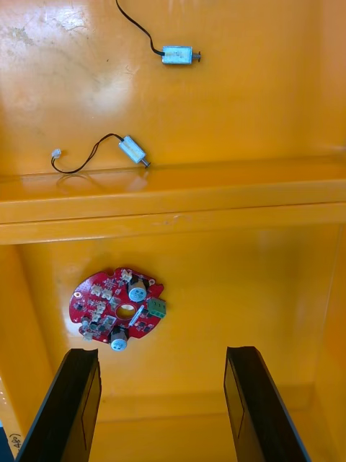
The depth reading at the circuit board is 0.271 meters.
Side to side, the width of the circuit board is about 0.095 meters.
